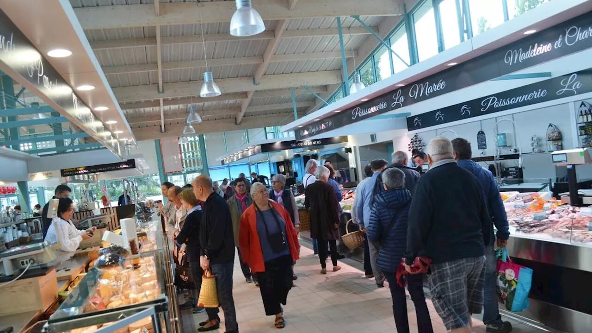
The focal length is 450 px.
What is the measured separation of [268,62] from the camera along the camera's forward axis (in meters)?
14.0

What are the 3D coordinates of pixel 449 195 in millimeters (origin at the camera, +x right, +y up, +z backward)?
(1037, -194, -3074)

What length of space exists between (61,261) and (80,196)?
886 inches

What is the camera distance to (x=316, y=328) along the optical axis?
4.73 meters

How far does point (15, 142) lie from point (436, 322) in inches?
385

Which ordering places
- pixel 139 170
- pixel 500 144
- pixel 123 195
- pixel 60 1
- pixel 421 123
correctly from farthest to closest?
pixel 139 170, pixel 123 195, pixel 421 123, pixel 500 144, pixel 60 1

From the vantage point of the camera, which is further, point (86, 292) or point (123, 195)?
point (123, 195)

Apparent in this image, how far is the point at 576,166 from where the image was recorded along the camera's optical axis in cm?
823

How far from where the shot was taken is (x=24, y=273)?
3549 millimetres

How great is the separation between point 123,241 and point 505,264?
3.24 metres

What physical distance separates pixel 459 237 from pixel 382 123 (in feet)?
34.4

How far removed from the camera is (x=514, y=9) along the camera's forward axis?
864 centimetres

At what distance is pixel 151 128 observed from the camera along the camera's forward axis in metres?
22.8

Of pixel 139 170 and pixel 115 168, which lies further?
pixel 139 170

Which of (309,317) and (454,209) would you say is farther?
(309,317)

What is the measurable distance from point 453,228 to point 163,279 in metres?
1.97

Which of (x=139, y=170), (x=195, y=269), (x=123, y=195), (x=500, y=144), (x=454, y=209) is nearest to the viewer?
(x=454, y=209)

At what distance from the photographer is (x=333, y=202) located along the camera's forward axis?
689 centimetres

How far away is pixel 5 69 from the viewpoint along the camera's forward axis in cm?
262

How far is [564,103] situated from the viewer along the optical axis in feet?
27.3

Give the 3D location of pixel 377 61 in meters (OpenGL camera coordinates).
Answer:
(2.63, 3.41, -14.74)

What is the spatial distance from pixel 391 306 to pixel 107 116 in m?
5.03

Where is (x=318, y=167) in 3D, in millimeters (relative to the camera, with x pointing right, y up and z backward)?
(356, -14, -7059)
